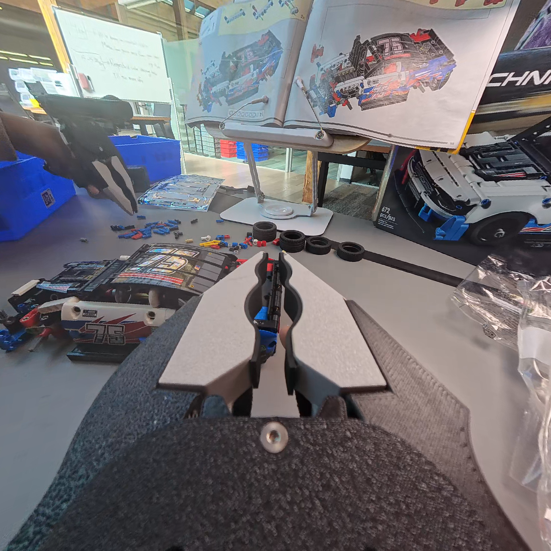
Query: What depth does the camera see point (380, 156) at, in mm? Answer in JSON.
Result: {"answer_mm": 1466}
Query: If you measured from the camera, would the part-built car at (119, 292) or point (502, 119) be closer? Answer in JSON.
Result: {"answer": "part-built car at (119, 292)"}
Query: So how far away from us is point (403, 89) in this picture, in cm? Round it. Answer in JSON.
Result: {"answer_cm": 32}
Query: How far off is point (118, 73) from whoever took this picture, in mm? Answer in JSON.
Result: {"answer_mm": 2338}
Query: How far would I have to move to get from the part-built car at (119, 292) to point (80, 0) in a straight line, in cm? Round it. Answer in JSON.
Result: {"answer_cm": 826}
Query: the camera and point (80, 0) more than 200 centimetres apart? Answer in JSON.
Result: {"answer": true}
